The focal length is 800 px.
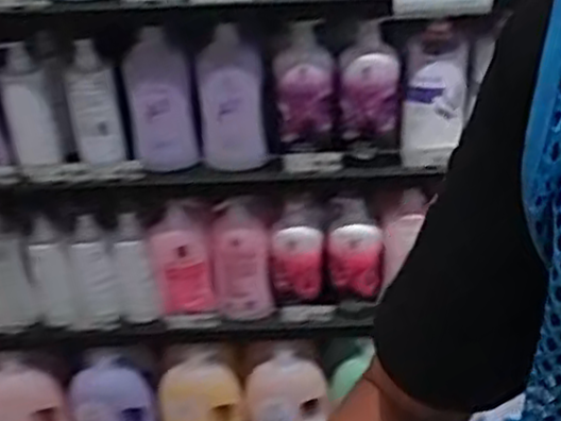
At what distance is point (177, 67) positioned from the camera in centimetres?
125.2

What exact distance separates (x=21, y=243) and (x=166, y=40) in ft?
1.706

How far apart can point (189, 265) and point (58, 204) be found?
10.15 inches

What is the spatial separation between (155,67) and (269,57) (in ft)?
0.589

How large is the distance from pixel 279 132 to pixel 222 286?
346 mm

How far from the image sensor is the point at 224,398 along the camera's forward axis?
1617mm

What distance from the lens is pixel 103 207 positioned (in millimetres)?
1417

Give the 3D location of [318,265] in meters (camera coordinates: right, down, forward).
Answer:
(0.069, 0.100, 1.463)

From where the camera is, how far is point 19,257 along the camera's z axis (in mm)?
1501

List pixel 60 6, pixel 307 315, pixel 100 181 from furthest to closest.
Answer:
pixel 307 315 → pixel 100 181 → pixel 60 6

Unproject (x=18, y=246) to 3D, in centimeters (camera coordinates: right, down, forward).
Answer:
(-48.8, 6.6, 148.9)

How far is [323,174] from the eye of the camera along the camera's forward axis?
1.344 meters

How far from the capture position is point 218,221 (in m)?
1.425

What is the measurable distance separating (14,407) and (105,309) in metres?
0.322

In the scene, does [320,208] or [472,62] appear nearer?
[472,62]

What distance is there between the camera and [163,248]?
145.8 centimetres

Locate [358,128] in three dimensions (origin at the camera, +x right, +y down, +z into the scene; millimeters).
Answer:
(127, -134, 1300)

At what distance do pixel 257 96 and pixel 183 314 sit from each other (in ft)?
1.554

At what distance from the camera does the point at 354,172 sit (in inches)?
52.82

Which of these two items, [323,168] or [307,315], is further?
[307,315]

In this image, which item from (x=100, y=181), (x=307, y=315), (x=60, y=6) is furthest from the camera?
(x=307, y=315)

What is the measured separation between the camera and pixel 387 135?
131.1 cm

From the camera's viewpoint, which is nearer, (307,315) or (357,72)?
(357,72)
